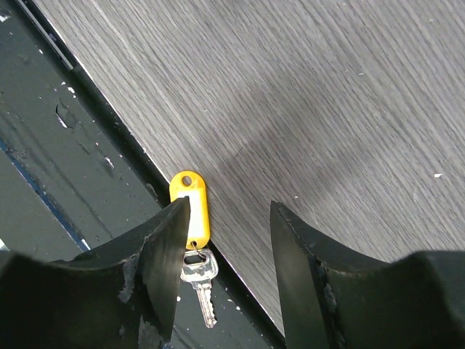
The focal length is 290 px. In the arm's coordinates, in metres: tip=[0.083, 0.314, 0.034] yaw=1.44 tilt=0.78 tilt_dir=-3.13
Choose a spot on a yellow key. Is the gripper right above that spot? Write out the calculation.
Yellow key: pixel (193, 205)
Spot straight below the gripper: (233, 201)
Gap right in the image ≈ -0.023 m
Gap up in the image ≈ -0.003 m
Image right, in the arm's axes = (cos(yaw), sin(yaw)) = (cos(1.44), sin(1.44)) = (0.130, 0.991)
Image up, in the arm's axes = (-sin(yaw), cos(yaw)) = (-0.991, 0.130)
Move = gap right × image right + gap up × image up = -0.023 × (0.130, 0.991) + (-0.003) × (-0.991, 0.130) = (0.000, -0.023) m
Goal = tip + move = (0.083, 0.314) + (0.000, -0.023) = (0.083, 0.291) m
Distance to move = √(0.000² + (-0.023)²) = 0.023 m
Lined up (within 0.02 m)? 0.023 ≥ 0.02, so no
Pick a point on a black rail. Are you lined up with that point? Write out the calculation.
Black rail: pixel (65, 168)
Spot straight below the gripper: (233, 201)
Gap right in the image ≈ -0.105 m
Gap up in the image ≈ 0.017 m
Image right, in the arm's axes = (cos(yaw), sin(yaw)) = (cos(1.44), sin(1.44)) = (0.130, 0.991)
Image up, in the arm's axes = (-sin(yaw), cos(yaw)) = (-0.991, 0.130)
Move = gap right × image right + gap up × image up = -0.105 × (0.130, 0.991) + 0.017 × (-0.991, 0.130) = (-0.030, -0.102) m
Goal = tip + move = (0.083, 0.314) + (-0.030, -0.102) = (0.053, 0.212) m
Distance to move = √((-0.030)² + (-0.102)²) = 0.106 m
Lined up (within 0.02 m)? 0.106 ≥ 0.02, so no
